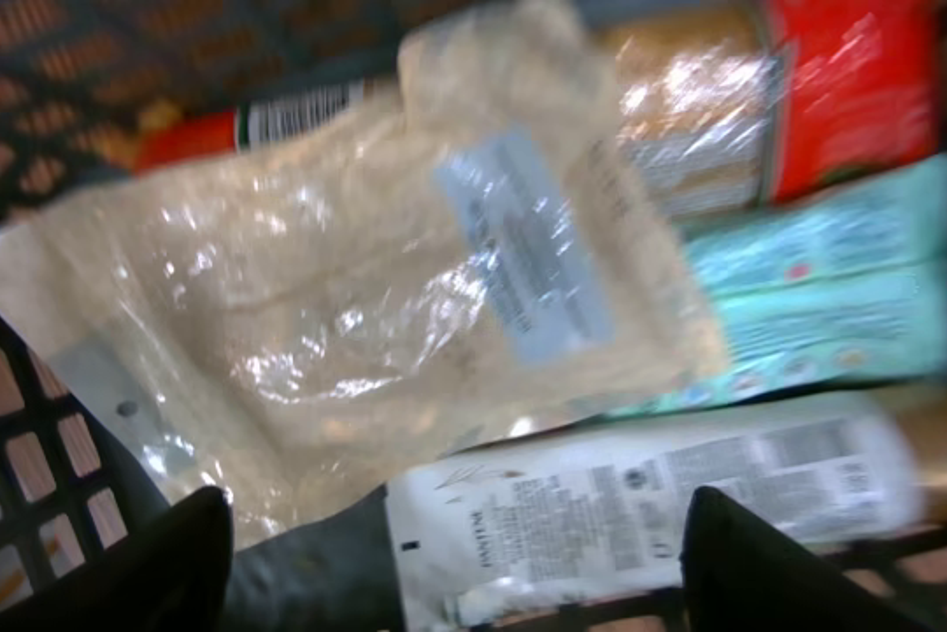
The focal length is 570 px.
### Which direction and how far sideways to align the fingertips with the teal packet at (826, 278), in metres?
0.129 to the right

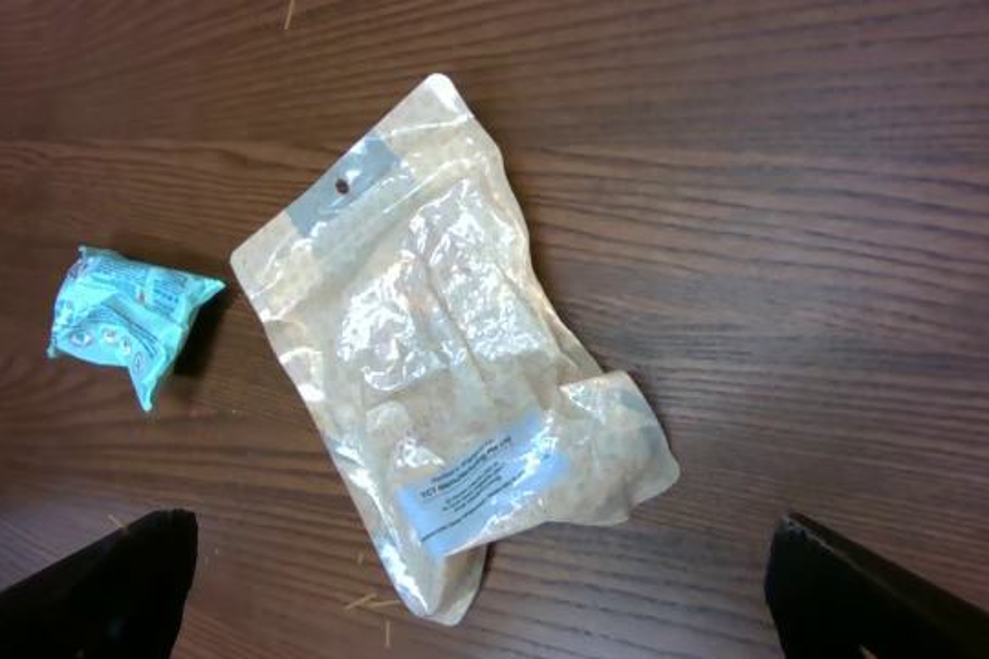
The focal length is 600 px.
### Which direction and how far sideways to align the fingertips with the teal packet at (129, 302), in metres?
0.211 to the left

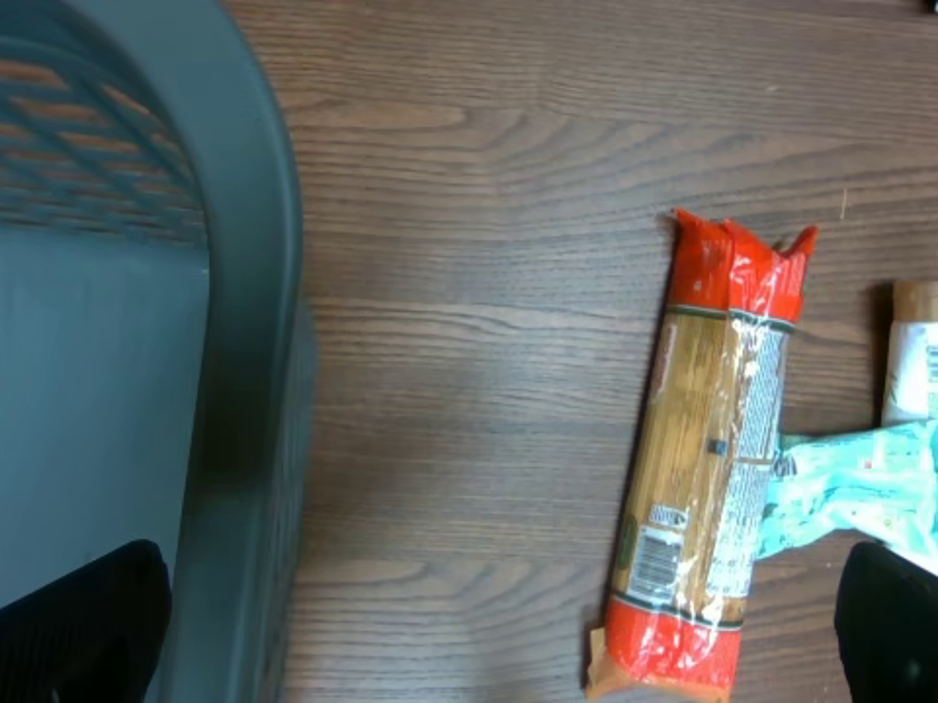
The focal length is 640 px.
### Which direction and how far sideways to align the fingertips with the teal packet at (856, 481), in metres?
0.224 to the right

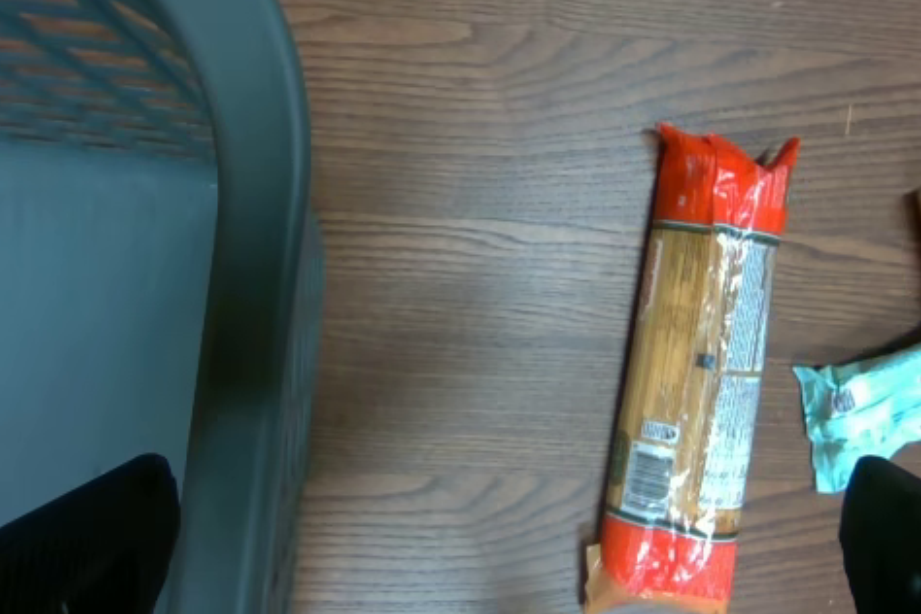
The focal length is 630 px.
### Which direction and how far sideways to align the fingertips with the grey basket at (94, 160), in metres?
0.233 to the left

